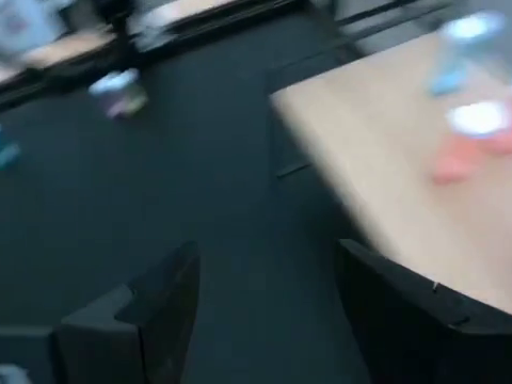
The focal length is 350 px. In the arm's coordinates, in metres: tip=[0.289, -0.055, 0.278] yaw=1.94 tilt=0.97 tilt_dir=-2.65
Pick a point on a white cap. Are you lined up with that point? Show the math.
White cap: pixel (479, 118)
Going straight down, the gripper lands at: (293, 374)
Gap right in the picture ≈ 0.138 m
Gap up in the picture ≈ 0.121 m
Picture right, in the arm's axes = (cos(yaw), sin(yaw)) = (cos(1.94), sin(1.94)) = (-0.361, 0.933)
Picture up, in the arm's axes = (-sin(yaw), cos(yaw)) = (-0.933, -0.361)
Move = gap right · picture right + gap up · picture up = 0.138 · (-0.361, 0.933) + 0.121 · (-0.933, -0.361) = (-0.163, 0.085) m
New position = tip + move = (0.289, -0.055) + (-0.163, 0.085) = (0.126, 0.030) m
Length of the move = √((-0.163)² + 0.085²) = 0.184 m
Lined up (within 0.02 m)? 0.184 ≥ 0.02, so no
